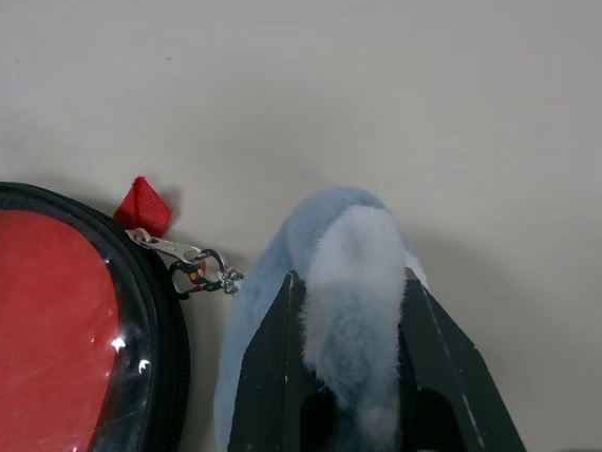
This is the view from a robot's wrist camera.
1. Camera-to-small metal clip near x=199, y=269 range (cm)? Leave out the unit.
16.0
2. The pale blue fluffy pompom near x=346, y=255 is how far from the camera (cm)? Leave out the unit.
7.0
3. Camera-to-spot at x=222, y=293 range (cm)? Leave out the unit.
15.9
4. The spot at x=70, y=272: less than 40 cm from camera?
Yes
